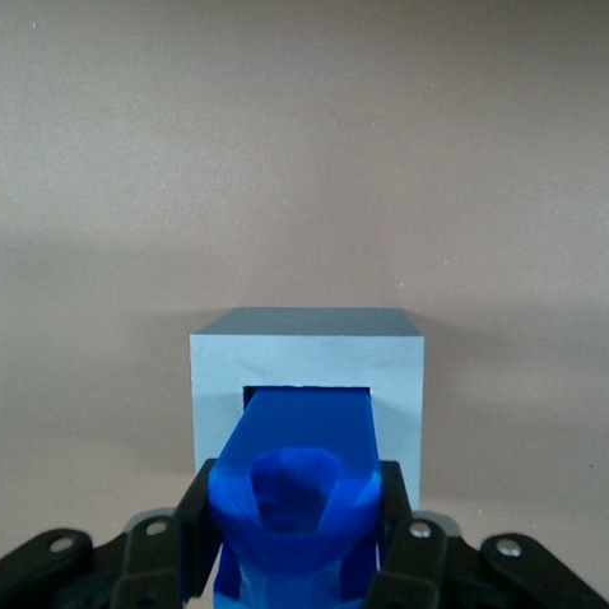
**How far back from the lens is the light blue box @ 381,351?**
It's roughly 18.4 cm from the lens.

